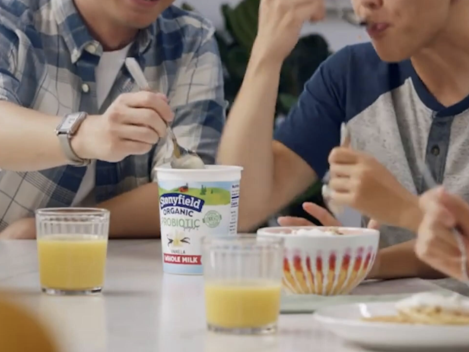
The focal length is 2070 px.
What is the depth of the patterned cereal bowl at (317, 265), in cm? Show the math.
Edge pixels: (256, 234), (379, 234)
Physical span ≈ 14.3 cm
Span in pixels = 379 − 256 = 123 px
Depth = focal length × physical span / span in pixels = 2070 × 14.3 / 123 = 240.7 cm
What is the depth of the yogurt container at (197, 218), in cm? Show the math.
Edge pixels: (200, 168), (200, 274)
Physical span ≈ 13.2 cm
Span in pixels = 274 − 168 = 106 px
Depth = focal length × physical span / span in pixels = 2070 × 13.2 / 106 = 257.8 cm
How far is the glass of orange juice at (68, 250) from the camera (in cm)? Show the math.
Edge pixels: (72, 207), (72, 294)
Physical span ≈ 10.2 cm
Span in pixels = 294 − 207 = 87 px
Depth = focal length × physical span / span in pixels = 2070 × 10.2 / 87 = 242.7 cm
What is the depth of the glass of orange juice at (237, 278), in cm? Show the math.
Edge pixels: (242, 234), (242, 333)
Physical span ≈ 10.7 cm
Span in pixels = 333 − 234 = 99 px
Depth = focal length × physical span / span in pixels = 2070 × 10.7 / 99 = 223.7 cm
